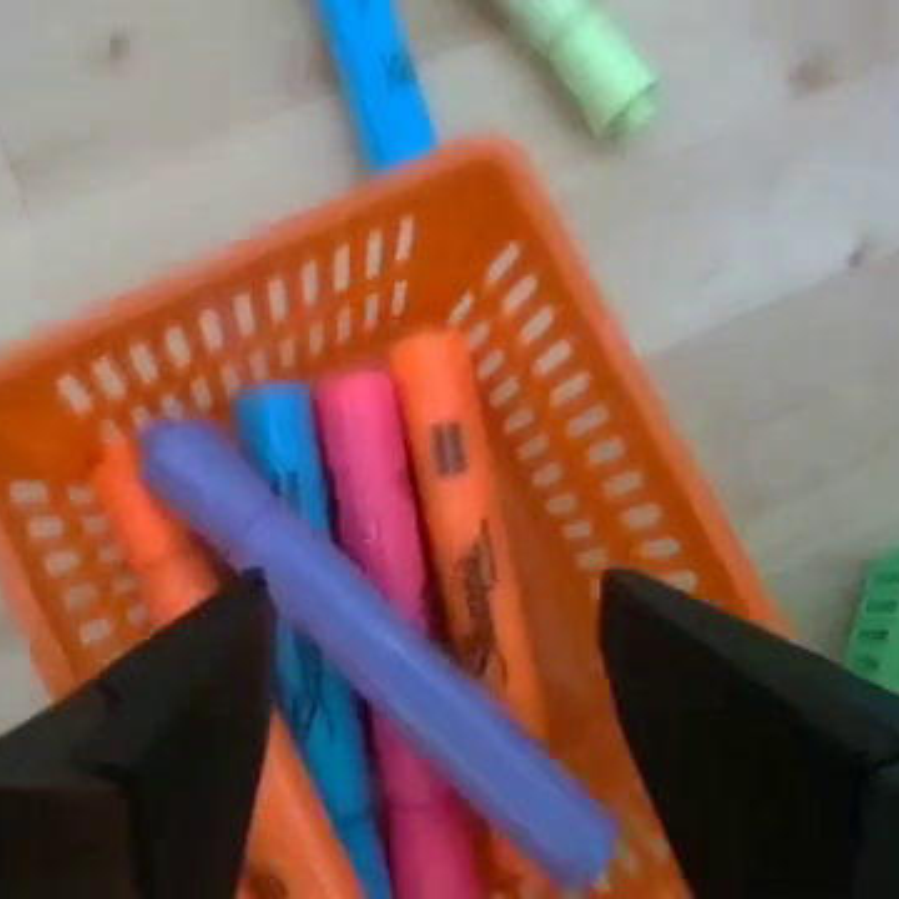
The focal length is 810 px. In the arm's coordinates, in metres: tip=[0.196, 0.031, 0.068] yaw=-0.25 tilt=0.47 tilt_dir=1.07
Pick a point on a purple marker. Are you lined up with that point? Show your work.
Purple marker: at (375, 643)
Going straight down, the gripper lands at: (379, 582)
Offset right in the image ≈ -0.001 m
Offset up in the image ≈ -0.011 m
Image right, in the arm's axes = (cos(yaw), sin(yaw)) = (cos(-0.25), sin(-0.25)) = (0.969, -0.247)
Image up, in the arm's axes = (-sin(yaw), cos(yaw)) = (0.247, 0.969)
Move = offset right · image right + offset up · image up = -0.001 · (0.969, -0.247) + (-0.011) · (0.247, 0.969) = (-0.004, -0.010) m
New position = tip + move = (0.196, 0.031) + (-0.004, -0.010) = (0.192, 0.021) m
Length of the move = √((-0.004)² + (-0.010)²) = 0.011 m
Lined up (within 0.02 m)? 0.011 < 0.02, so yes
